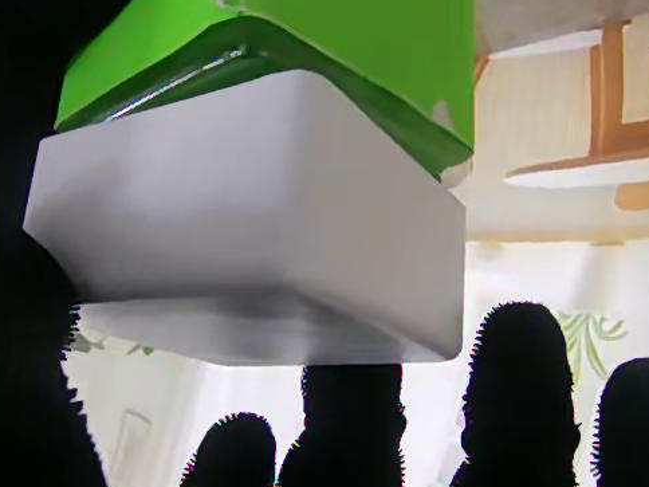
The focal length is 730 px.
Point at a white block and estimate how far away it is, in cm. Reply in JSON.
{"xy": [255, 235], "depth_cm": 9.3}
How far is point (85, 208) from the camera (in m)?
0.112
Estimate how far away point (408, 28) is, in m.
0.125
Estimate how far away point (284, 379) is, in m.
0.807
